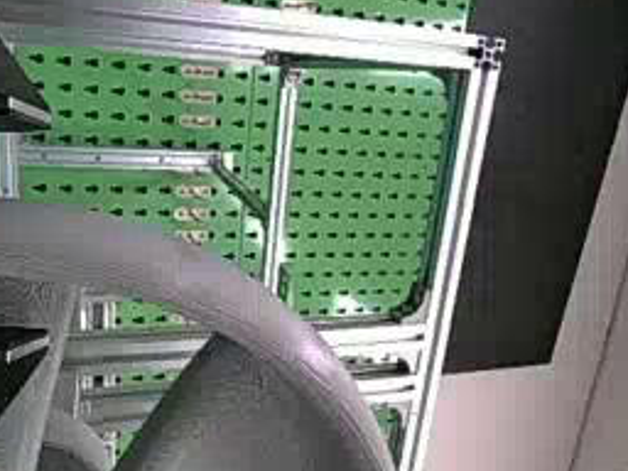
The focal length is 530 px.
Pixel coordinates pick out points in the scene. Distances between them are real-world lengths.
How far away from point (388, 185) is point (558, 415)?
47.64 inches

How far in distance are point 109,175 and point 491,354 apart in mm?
1288

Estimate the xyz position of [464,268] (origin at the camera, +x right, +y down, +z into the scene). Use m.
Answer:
(0.430, 0.095, 1.568)

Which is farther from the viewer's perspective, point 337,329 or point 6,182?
point 6,182

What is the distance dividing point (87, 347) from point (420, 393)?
234 mm

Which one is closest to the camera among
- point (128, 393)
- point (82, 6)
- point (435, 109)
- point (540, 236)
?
point (82, 6)

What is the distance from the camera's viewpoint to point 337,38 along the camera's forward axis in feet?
0.982

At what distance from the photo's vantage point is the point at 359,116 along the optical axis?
122.6 cm

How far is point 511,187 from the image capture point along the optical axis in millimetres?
1536

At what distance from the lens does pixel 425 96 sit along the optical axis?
127.2 centimetres

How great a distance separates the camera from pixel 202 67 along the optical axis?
3.500 ft

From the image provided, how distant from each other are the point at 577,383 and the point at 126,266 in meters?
2.120

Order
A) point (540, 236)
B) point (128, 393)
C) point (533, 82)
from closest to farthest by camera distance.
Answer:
point (128, 393) → point (533, 82) → point (540, 236)

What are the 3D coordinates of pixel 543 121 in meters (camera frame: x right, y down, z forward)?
(0.626, -0.314, 1.503)

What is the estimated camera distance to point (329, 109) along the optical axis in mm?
1194

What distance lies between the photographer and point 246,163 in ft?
3.809

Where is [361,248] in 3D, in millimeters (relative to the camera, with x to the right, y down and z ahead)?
(115, 33, 1330)

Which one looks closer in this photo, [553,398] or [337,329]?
[337,329]

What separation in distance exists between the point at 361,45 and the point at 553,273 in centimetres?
159.0

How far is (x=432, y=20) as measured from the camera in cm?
122.2

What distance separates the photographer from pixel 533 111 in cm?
148.0

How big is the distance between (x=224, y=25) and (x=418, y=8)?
1047mm

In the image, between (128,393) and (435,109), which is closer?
(128,393)
